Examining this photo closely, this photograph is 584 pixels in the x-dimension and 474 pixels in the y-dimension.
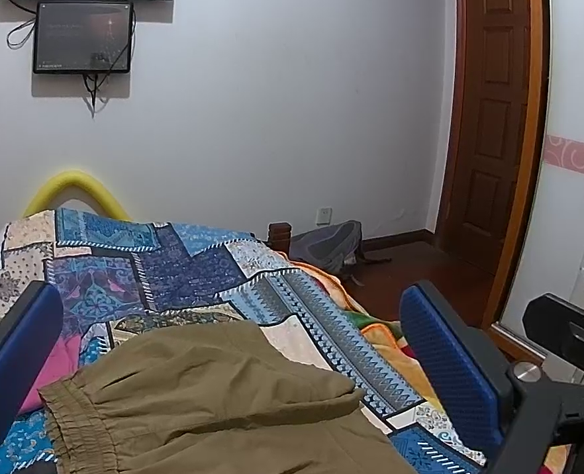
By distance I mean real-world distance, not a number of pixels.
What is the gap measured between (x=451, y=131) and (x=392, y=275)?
3.195 feet

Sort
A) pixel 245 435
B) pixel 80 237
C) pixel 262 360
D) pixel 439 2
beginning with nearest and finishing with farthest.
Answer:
pixel 245 435
pixel 262 360
pixel 80 237
pixel 439 2

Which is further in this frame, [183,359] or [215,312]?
[215,312]

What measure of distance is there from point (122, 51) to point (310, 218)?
1259 mm

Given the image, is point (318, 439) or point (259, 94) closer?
point (318, 439)

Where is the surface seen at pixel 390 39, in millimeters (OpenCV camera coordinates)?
(583, -1063, 2023)

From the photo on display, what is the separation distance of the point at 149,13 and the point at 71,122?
1.832 ft

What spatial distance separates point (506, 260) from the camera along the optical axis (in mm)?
1425

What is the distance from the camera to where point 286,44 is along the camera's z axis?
5.716 ft

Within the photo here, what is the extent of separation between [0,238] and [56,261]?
0.190 m

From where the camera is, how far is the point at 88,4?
121.1 centimetres

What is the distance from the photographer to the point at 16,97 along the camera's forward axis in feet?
4.139

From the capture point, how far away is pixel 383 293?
1980mm

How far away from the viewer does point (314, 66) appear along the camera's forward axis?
6.079 feet

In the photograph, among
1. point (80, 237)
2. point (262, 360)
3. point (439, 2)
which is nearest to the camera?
point (262, 360)

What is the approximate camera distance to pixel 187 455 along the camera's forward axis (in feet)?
1.160

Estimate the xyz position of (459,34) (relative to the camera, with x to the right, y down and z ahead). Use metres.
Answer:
(1.080, -1.184, 2.136)

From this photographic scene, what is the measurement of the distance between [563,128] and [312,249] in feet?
3.919

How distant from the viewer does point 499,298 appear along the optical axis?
4.808 ft

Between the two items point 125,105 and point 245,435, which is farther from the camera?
point 125,105

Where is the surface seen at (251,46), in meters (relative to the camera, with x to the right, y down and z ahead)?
(-0.164, -0.846, 1.664)

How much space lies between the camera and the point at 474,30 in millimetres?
2031

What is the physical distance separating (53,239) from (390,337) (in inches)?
28.80
